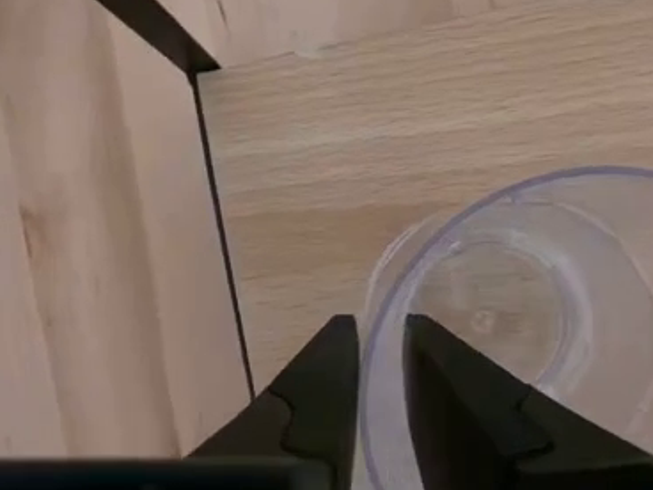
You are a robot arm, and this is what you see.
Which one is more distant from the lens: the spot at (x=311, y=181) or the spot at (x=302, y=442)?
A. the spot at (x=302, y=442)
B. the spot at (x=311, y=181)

B

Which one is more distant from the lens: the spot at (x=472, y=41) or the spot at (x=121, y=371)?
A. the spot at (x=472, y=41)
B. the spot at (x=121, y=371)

B

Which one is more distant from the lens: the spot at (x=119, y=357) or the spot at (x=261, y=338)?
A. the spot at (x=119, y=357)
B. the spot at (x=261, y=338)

A

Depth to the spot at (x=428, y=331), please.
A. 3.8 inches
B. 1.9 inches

A

